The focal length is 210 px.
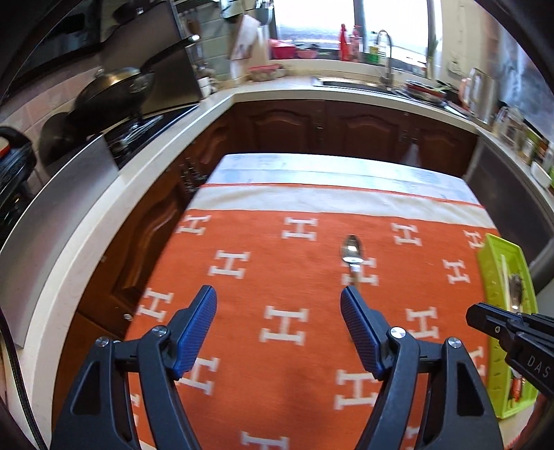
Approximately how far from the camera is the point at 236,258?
28.7 cm

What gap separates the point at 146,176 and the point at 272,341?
33.2 cm

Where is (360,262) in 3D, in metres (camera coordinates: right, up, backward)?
(0.114, -0.037, -0.268)

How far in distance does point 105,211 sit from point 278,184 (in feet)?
0.995

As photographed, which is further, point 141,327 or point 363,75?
point 363,75

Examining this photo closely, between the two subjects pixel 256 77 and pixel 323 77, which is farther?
pixel 323 77

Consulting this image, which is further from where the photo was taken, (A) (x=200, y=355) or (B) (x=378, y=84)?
(B) (x=378, y=84)

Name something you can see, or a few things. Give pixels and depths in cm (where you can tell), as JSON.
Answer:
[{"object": "spoon", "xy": [351, 254], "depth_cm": 27.2}, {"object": "sink", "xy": [353, 81], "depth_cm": 90.3}, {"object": "pan", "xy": [114, 90]}]

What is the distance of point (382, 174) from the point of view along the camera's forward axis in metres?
0.414

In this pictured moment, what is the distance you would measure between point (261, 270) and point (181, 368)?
0.688ft

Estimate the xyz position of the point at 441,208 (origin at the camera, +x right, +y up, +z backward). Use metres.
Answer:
(0.334, 0.053, -0.330)

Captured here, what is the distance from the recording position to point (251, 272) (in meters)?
0.271

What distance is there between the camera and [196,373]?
18.5 cm

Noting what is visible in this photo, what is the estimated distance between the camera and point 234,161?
47.9 cm

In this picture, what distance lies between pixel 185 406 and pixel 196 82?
2.749ft

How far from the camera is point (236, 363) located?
0.636ft

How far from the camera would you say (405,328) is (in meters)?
0.201

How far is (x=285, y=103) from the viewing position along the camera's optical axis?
0.684 metres
